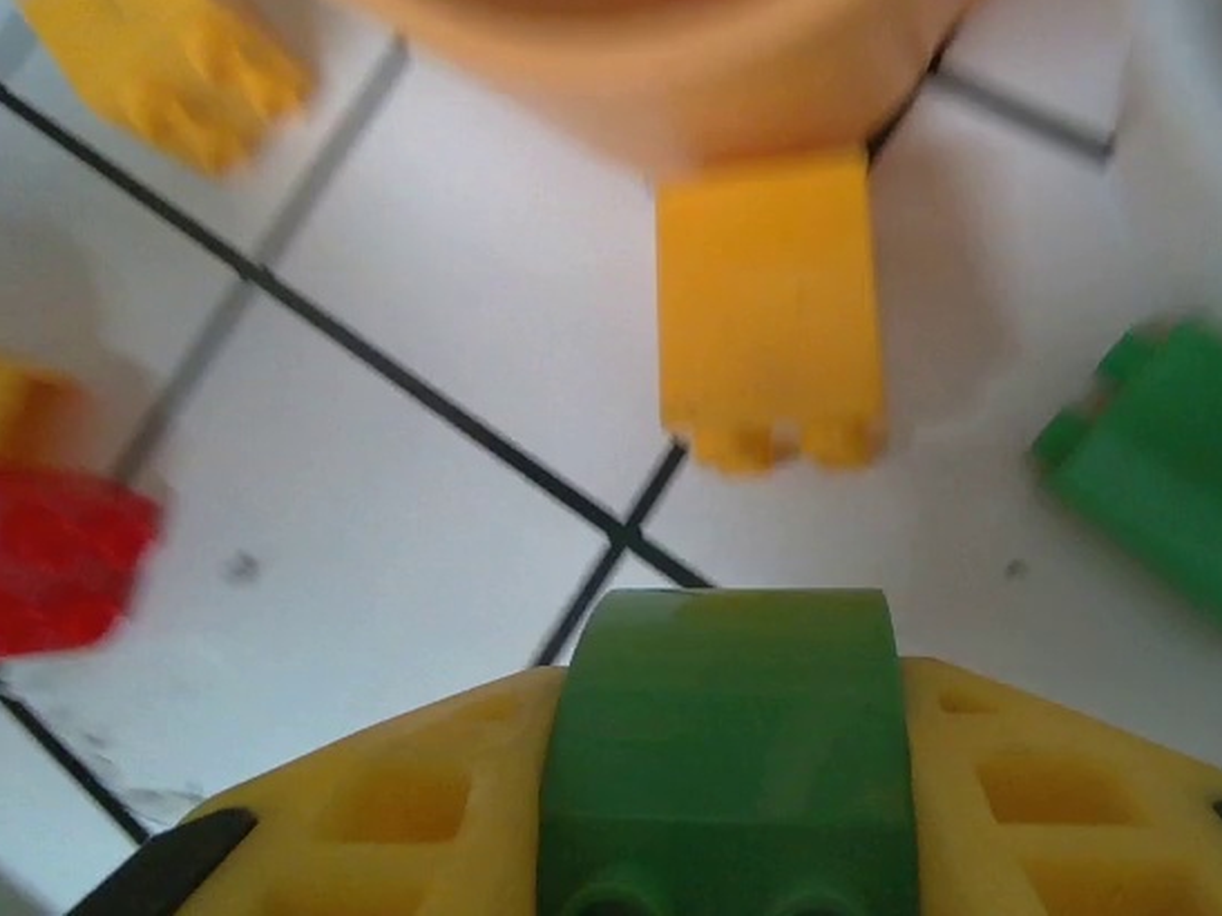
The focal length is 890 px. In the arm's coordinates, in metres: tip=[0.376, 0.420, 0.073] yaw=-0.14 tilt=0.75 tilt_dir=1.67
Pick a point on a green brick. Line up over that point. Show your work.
Green brick: pixel (722, 702)
Where the gripper would land: (722, 715)
Error right in the picture ≈ 0.004 m
Error up in the picture ≈ 0.003 m
Picture right, in the arm's axes = (cos(yaw), sin(yaw)) = (cos(-0.14), sin(-0.14)) = (0.990, -0.140)
Picture up, in the arm's axes = (-sin(yaw), cos(yaw)) = (0.140, 0.990)
Move = error right × picture right + error up × picture up = 0.004 × (0.990, -0.140) + 0.003 × (0.140, 0.990) = (0.004, 0.002) m
Goal = tip + move = (0.376, 0.420) + (0.004, 0.002) = (0.380, 0.422) m
Distance to move = √(0.004² + 0.002²) = 0.004 m
Lined up to begin with (within 0.02 m)? 0.004 < 0.02, so yes
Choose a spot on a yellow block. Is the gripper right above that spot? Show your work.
Yellow block: pixel (769, 304)
Where the gripper would land: (722, 715)
Error right in the picture ≈ 0.004 m
Error up in the picture ≈ 0.053 m
Picture right, in the arm's axes = (cos(yaw), sin(yaw)) = (cos(-0.14), sin(-0.14)) = (0.990, -0.140)
Picture up, in the arm's axes = (-sin(yaw), cos(yaw)) = (0.140, 0.990)
Move = error right × picture right + error up × picture up = 0.004 × (0.990, -0.140) + 0.053 × (0.140, 0.990) = (0.011, 0.052) m
Goal = tip + move = (0.376, 0.420) + (0.011, 0.052) = (0.387, 0.472) m
Distance to move = √(0.011² + 0.052²) = 0.053 m
Lined up (within 0.02 m)? 0.053 ≥ 0.02, so no
